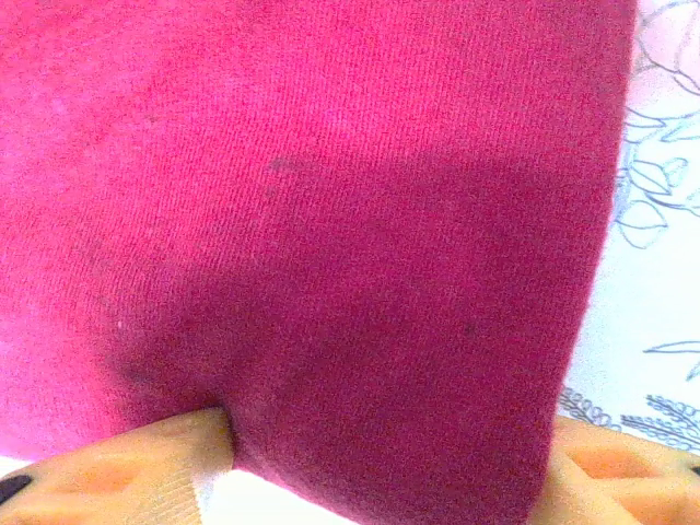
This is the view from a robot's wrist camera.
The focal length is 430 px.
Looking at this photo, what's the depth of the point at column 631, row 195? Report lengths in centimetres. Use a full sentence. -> Relative to the camera, the point at column 631, row 195 sits at a depth of 8.9 centimetres.
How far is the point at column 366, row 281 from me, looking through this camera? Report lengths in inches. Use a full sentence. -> In camera coordinates, the point at column 366, row 281 has a depth of 3.5 inches.
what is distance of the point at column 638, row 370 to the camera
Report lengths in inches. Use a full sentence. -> The distance from the camera to the point at column 638, row 370 is 3.5 inches.
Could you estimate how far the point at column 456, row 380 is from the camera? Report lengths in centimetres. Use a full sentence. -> The z-distance from the camera to the point at column 456, row 380 is 8.2 centimetres.
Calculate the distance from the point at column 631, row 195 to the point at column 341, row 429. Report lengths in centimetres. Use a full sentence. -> The point at column 341, row 429 lies at a distance from the point at column 631, row 195 of about 7.6 centimetres.
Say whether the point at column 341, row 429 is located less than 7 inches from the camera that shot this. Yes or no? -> yes
